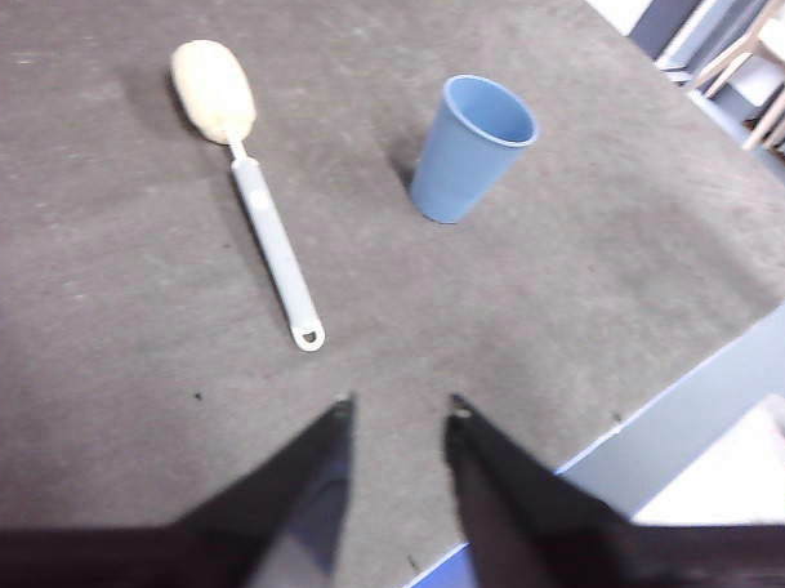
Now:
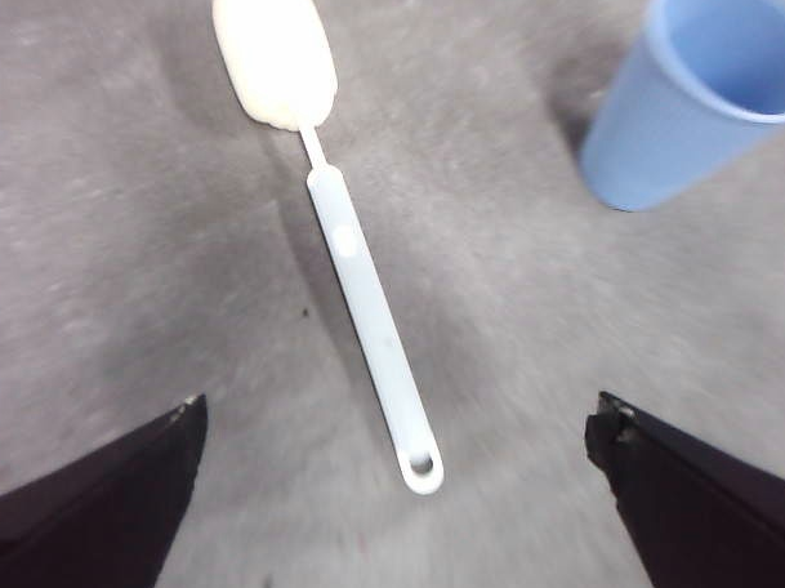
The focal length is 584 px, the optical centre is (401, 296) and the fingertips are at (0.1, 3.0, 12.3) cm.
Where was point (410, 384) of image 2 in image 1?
[302, 286]
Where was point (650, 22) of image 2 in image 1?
[445, 94]
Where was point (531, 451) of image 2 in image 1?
[381, 339]
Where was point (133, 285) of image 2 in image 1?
[101, 211]
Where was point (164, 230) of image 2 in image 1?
[124, 184]
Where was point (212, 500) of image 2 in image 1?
[158, 342]
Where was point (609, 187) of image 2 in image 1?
[428, 203]
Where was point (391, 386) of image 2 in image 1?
[288, 286]
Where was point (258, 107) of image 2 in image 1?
[201, 119]
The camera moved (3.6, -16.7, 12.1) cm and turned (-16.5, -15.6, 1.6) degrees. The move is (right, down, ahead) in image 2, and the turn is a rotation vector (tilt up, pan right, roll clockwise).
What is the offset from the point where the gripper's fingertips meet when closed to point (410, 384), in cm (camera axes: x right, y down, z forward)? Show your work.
In image 1: (302, 286)
Lens distortion: small
Corrected for the turn = (302, 286) rotated by (16.5, 15.6, -1.6) degrees = (460, 113)
Parallax in y = 113 - 384 = -271 px
Pixels from centre = 113 - 296 = -183 px
Depth = (focal length * move down - pixels from centre * move ahead) / parallax = (584 * (-16.7) - (-183) * 12.1) / (-271) = (-9752.8 - (-2214.3)) / (-271) = -7538.5 / (-271) = 27.8 cm
Right of the camera = (x - centre x) * depth / focal length = (410 - 401) * 27.8 / 584 = 0.4 cm
Down from the camera = (y - centre y) * depth / focal length = (384 - 296) * 27.8 / 584 = 4.2 cm
From the fingertips = (right, down, depth) - fingertips = (0.4, 4.2, 27.8) - (0.1, 3.0, 12.3) = (0.3, 1.2, 15.5) cm
If I closed now, would that point be between the fingertips? no
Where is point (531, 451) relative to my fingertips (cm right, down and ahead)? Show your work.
In image 1: (381, 339)
Lens distortion: small
Corrected for the turn = (381, 339) rotated by (16.5, 15.6, -1.6) degrees = (544, 165)
Parallax in y = 165 - 451 = -286 px
Pixels from centre = 165 - 296 = -131 px
Depth = (focal length * move down - pixels from centre * move ahead) / parallax = (584 * (-16.7) - (-131) * 12.1) / (-286) = (-9752.8 - (-1585.1)) / (-286) = -8167.7 / (-286) = 28.6 cm
Right of the camera = (x - centre x) * depth / focal length = (531 - 401) * 28.6 / 584 = 6.4 cm
Down from the camera = (y - centre y) * depth / focal length = (451 - 296) * 28.6 / 584 = 7.6 cm
From the fingertips = (right, down, depth) - fingertips = (6.4, 7.6, 28.6) - (0.1, 3.0, 12.3) = (6.3, 4.6, 16.3) cm
If I closed now, would that point be between the fingertips? no
